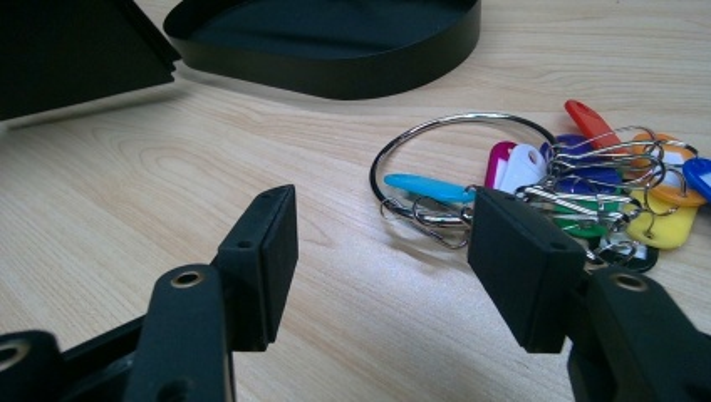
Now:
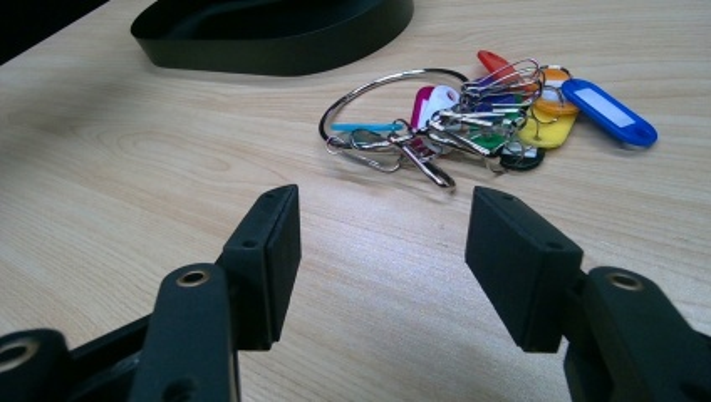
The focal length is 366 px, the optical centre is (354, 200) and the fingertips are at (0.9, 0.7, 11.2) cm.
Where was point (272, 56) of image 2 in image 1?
[316, 72]
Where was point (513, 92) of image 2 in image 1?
[616, 165]
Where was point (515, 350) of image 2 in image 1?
out of view
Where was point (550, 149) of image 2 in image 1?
[665, 250]
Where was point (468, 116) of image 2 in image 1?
[562, 197]
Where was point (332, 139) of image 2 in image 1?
[388, 202]
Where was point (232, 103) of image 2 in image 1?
[267, 124]
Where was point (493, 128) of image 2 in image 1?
[595, 218]
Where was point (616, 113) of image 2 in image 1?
out of view
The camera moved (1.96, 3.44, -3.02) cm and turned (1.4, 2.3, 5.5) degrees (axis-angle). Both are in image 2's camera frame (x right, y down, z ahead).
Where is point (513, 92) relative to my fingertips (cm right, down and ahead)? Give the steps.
Match in image 1: (616, 165)
Lens distortion: small
Without the rotation = (616, 165) rotated by (-1.4, -2.3, -5.5) degrees = (590, 151)
Disparity in x = 590 - 513 = 77 px
Pixels from centre = 590 - 354 = 236 px
Depth = (focal length * move right - pixels from centre * move ahead) / disparity = (366 * 1.96 - 236 * (-3.02)) / 77 = (717.36 - (-712.72)) / 77 = 1430.08 / 77 = 18.6 cm
Right of the camera = (x - centre x) * depth / focal length = (513 - 354) * 18.6 / 366 = 8.1 cm
Down from the camera = (y - centre y) * depth / focal length = (92 - 200) * 18.6 / 366 = -5.5 cm
Offset = (right, down, depth) - fingertips = (8.1, -5.5, 18.6) - (0.9, 0.7, 11.2) = (7.2, -6.2, 7.4) cm
Would the fingertips close on that exact spot? no
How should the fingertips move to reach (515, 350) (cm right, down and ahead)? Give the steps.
Match in image 1: out of view, so can't triangulate
Estimated depth ~ 12.0 cm
Right of the camera = (x - centre x) * depth / focal length = (515 - 354) * 12.0 / 366 = 5.3 cm
Down from the camera = (y - centre y) * depth / focal length = (350 - 200) * 12.0 / 366 = 4.9 cm
Offset = (right, down, depth) - fingertips = (5.3, 4.9, 12.0) - (0.9, 0.7, 11.2) = (4.4, 4.2, 0.8) cm
Would the fingertips close on that exact spot? no
